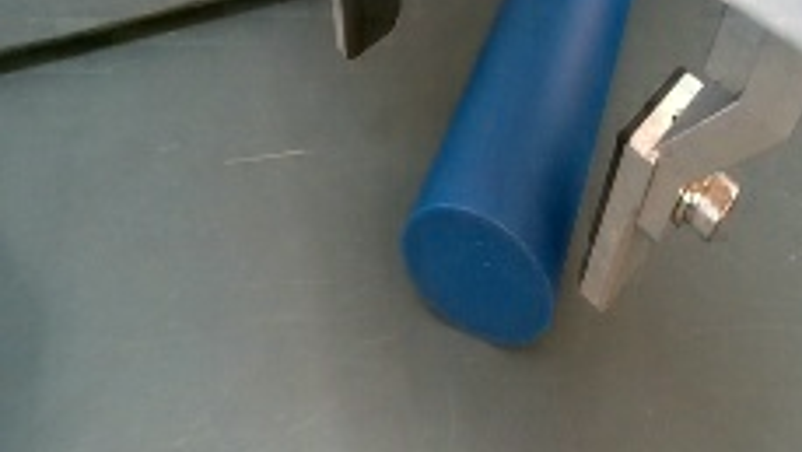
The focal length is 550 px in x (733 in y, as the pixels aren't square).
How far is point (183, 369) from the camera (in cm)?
15.2
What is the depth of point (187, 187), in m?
0.18
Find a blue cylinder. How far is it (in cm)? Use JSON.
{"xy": [492, 218], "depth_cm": 12.2}
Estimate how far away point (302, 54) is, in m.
0.21
